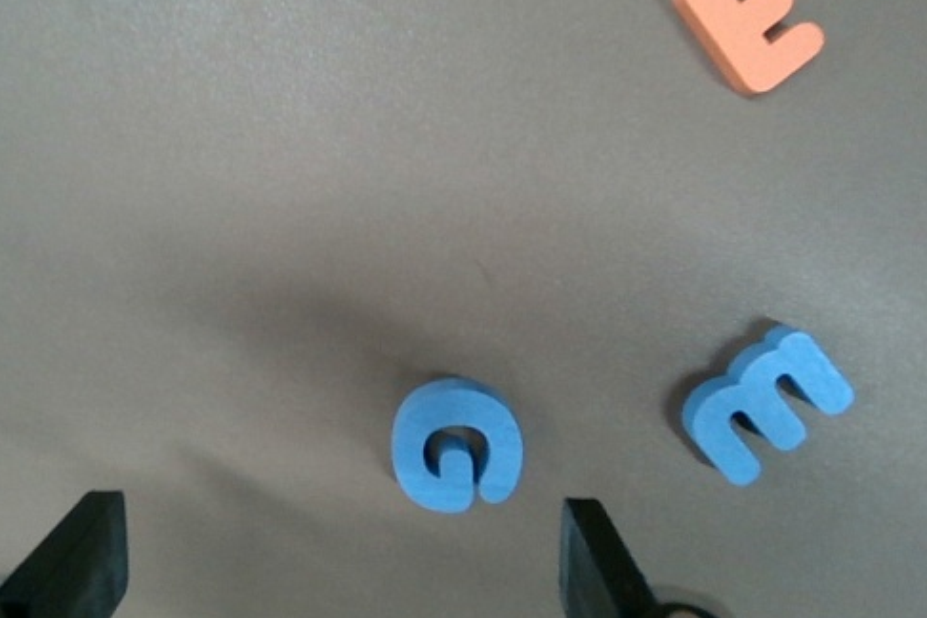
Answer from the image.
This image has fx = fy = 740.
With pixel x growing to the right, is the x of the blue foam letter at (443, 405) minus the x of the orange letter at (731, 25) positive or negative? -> negative
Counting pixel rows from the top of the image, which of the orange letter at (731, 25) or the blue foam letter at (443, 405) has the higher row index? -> the blue foam letter
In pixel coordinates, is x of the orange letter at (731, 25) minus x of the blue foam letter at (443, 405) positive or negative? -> positive
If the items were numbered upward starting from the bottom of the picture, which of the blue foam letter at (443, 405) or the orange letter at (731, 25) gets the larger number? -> the orange letter
